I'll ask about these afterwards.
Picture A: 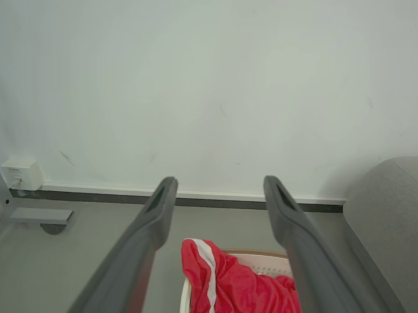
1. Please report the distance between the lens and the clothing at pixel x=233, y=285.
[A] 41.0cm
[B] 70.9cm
A
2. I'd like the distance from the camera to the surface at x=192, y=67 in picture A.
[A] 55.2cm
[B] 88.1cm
A
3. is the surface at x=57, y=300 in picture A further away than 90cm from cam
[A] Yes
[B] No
B
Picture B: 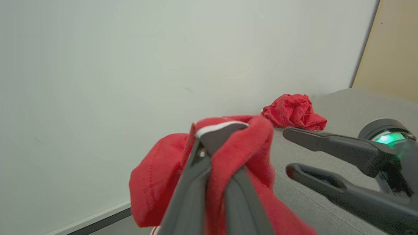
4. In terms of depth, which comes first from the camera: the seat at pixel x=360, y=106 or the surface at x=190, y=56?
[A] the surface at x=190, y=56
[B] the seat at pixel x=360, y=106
A
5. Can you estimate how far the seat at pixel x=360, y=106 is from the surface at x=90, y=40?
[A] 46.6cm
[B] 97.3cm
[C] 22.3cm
B
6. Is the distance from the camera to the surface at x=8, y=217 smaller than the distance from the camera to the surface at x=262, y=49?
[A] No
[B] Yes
B
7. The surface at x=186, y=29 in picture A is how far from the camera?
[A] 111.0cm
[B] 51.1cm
B
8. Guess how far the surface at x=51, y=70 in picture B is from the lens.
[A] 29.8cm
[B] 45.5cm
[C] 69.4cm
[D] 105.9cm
B
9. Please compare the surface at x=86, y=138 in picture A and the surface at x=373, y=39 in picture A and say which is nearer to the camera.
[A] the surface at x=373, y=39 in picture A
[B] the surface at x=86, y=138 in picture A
A
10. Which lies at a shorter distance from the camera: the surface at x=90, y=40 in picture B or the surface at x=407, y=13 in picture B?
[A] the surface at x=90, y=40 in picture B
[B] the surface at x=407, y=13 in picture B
A
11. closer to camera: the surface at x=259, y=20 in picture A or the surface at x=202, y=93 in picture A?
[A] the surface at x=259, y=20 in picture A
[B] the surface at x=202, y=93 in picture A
A
